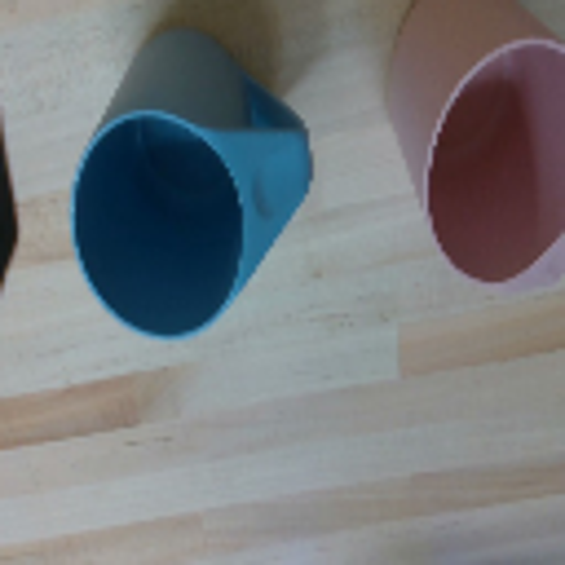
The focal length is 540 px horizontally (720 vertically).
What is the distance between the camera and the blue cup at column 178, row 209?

Somewhere near 32.5 cm.

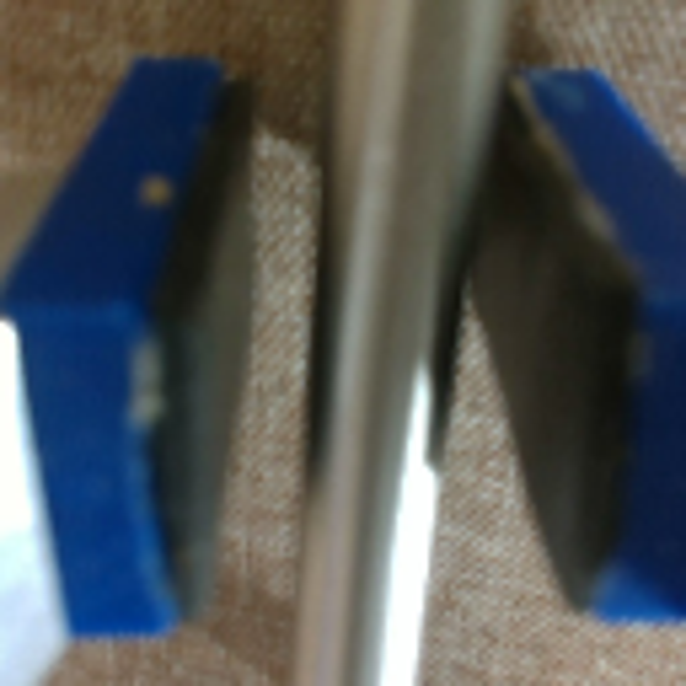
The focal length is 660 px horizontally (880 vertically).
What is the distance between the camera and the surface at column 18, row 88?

Somewhere near 24.1 cm.

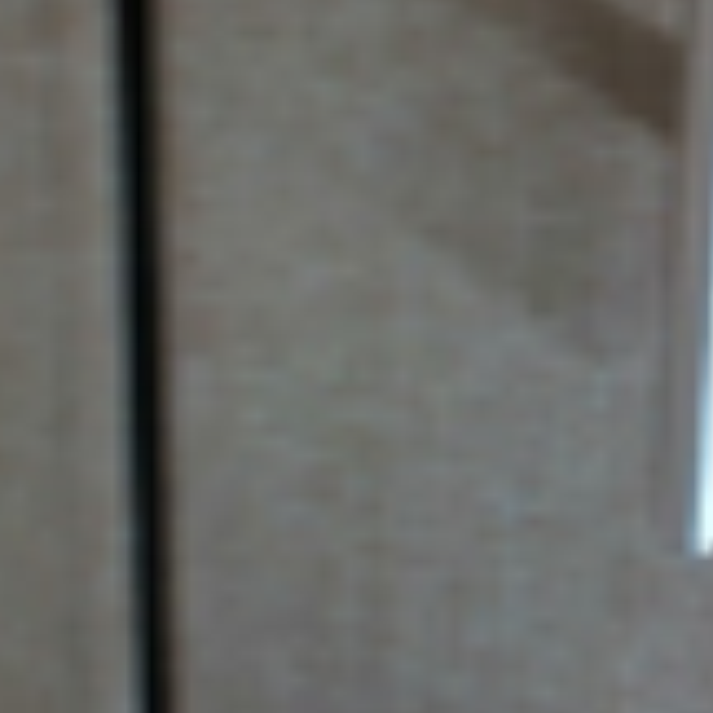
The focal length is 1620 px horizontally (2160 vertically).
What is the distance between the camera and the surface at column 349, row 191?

Somewhere near 28.0 cm.

